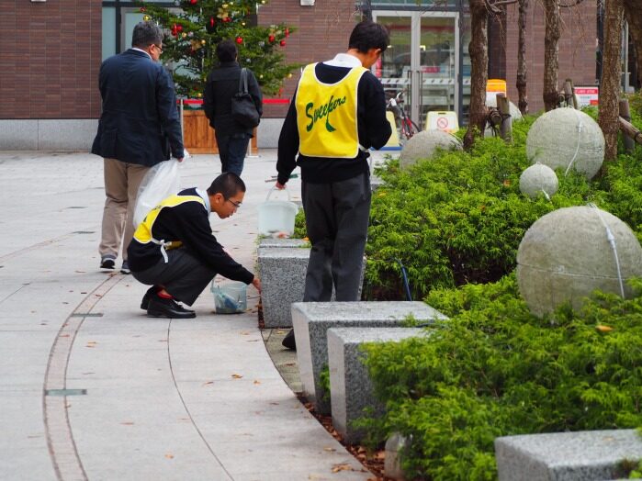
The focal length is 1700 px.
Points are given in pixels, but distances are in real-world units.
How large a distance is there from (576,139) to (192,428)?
9008 mm

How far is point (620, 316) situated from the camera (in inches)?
303

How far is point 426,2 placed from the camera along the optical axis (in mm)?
43169

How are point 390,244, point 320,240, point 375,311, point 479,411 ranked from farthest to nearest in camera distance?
point 390,244
point 320,240
point 375,311
point 479,411

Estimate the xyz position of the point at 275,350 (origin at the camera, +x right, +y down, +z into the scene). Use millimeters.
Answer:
(-275, 658, 10214)

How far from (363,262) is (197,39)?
25784 millimetres

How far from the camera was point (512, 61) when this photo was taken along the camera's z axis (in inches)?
1706

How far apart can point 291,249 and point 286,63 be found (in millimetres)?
28324

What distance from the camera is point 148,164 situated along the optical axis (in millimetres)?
13851

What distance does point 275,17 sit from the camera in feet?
132

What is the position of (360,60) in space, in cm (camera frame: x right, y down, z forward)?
(23, -103, 972)

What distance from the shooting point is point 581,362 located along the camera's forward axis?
22.1 feet

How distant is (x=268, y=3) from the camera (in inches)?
1569

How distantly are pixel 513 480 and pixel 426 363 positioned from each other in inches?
68.3

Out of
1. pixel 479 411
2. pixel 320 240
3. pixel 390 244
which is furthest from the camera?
pixel 390 244

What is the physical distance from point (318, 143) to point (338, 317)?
1726mm

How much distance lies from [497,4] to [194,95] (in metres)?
12.1

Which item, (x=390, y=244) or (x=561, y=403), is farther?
(x=390, y=244)

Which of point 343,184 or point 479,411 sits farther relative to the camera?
point 343,184

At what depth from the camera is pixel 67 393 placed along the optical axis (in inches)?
336

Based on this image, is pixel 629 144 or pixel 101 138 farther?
pixel 629 144

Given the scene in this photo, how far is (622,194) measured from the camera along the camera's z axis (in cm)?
1421

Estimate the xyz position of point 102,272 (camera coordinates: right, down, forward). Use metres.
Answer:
(-1.82, 0.26, 14.23)
